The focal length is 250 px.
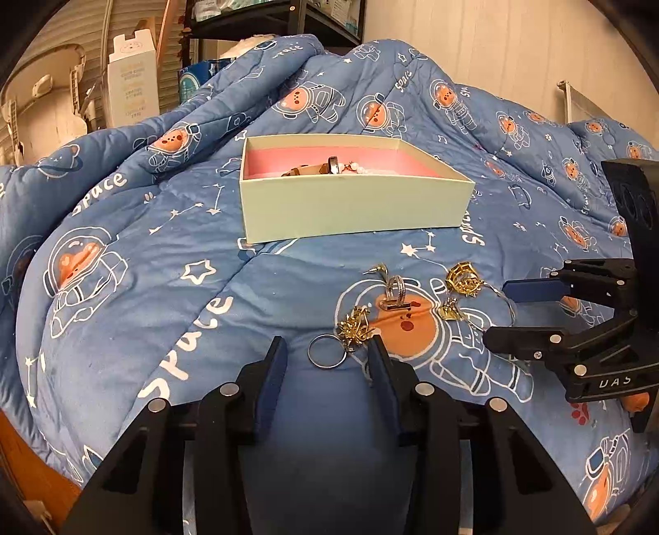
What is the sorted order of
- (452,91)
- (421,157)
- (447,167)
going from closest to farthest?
(447,167)
(421,157)
(452,91)

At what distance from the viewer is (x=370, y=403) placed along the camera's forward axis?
0.097 meters

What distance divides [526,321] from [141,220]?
326mm

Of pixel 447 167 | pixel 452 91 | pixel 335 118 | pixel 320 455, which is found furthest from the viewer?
pixel 452 91

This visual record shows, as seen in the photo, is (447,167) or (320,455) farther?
(447,167)

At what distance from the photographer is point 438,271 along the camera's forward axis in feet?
0.566

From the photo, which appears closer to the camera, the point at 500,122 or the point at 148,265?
the point at 148,265

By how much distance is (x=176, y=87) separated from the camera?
445 mm

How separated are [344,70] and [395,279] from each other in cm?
38.4

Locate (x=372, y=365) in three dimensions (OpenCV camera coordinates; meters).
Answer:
(0.019, 0.039, 0.107)

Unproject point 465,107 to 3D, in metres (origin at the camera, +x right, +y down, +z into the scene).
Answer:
(0.304, -0.379, 0.408)

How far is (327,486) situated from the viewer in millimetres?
68

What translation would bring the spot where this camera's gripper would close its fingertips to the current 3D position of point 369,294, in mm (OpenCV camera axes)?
(24, -25, 18)

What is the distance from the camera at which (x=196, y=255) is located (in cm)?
15.7

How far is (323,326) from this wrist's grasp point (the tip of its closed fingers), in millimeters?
11

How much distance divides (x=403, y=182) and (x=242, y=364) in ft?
0.537

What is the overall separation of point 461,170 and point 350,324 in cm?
40.4

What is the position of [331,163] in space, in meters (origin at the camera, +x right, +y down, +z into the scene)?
(0.002, -0.106, 0.221)

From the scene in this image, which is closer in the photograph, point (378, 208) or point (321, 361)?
point (321, 361)

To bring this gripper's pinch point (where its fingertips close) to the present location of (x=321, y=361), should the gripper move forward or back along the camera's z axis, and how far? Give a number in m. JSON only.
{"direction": "back", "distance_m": 0.019}

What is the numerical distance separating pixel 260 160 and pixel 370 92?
0.260m

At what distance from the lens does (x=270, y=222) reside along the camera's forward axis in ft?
0.561

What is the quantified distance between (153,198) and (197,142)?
0.354 ft

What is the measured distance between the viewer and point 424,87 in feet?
1.288

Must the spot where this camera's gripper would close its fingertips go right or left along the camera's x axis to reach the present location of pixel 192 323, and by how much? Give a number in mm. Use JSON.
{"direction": "left", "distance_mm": 70}

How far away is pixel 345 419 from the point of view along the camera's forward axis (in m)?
0.091

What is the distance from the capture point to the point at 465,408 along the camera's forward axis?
0.067m
